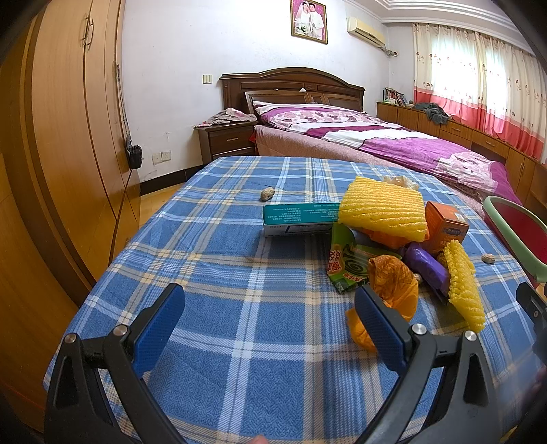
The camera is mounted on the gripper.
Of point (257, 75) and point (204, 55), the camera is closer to point (204, 55).
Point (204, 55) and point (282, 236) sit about 2.04 m from each other.
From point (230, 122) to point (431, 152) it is 1.50 m.
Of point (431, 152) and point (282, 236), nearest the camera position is point (282, 236).
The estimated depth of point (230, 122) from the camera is 1.57 m.
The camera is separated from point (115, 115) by 0.89 m.
